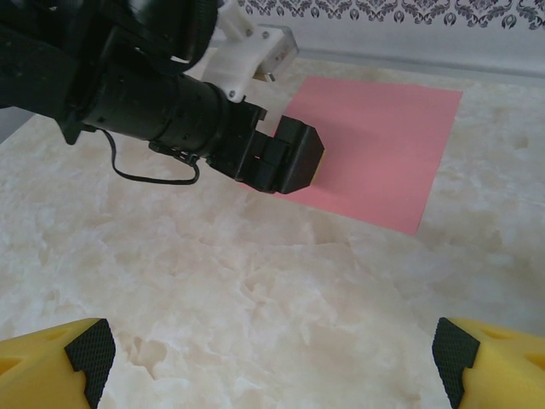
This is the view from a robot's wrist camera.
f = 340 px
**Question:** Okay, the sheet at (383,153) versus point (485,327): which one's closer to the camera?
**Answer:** point (485,327)

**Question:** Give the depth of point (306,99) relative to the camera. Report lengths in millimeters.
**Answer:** 439 mm

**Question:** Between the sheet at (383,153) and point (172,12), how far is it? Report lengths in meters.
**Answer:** 0.251 m

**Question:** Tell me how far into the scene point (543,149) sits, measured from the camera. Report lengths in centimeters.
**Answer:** 31.2 cm

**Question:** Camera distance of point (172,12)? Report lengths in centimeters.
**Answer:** 18.5 cm

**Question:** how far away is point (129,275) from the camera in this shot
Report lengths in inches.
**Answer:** 14.0 in

